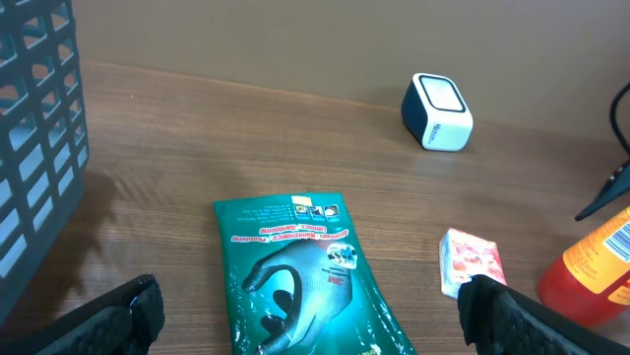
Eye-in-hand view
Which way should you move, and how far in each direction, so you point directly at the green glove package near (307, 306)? 7 mm left and 123 mm down
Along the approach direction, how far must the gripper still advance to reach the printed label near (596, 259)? 146 mm
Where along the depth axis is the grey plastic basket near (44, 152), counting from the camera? 213 mm
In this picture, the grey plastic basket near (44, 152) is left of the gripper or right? left
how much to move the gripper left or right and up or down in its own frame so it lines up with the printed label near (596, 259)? 243 mm right and 112 mm down
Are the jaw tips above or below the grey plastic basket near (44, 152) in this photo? below
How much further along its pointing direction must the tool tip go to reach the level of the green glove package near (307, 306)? 106 mm
